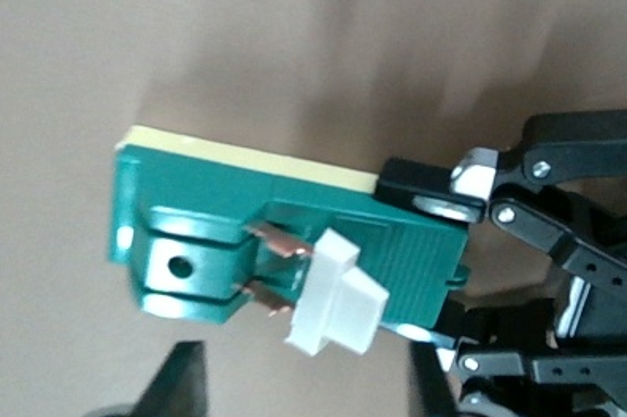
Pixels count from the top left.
Q: Find a switch. Give the pixel, then the depth in centimetres. It may not be in the frame, in which case answer 'missing'.
A: (254,233), 19 centimetres
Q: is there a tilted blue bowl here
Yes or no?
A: No
